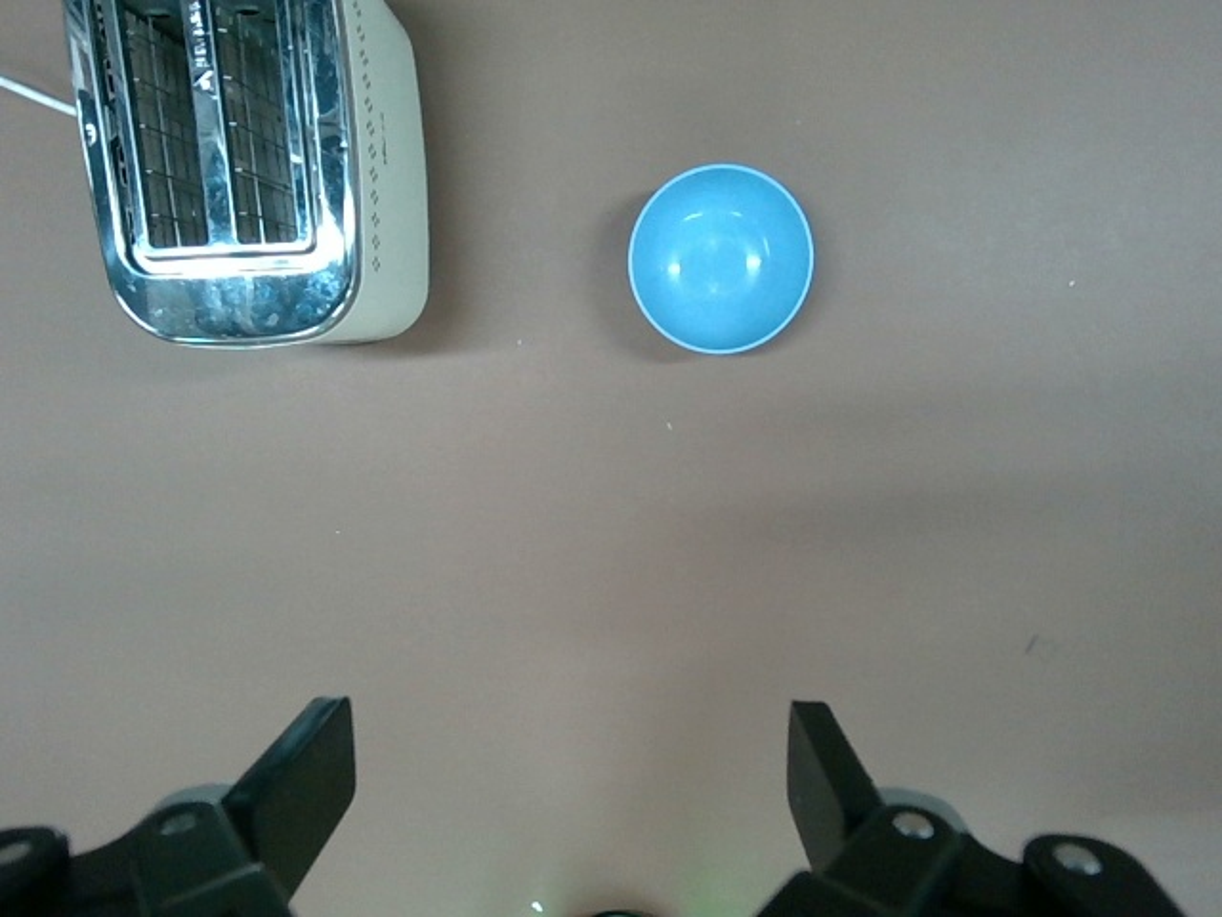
The true width of the blue bowl is 13.9 centimeters.
Measured point to point, the blue bowl at 722,243 and the toaster at 252,138 are 32.7 centimeters apart.
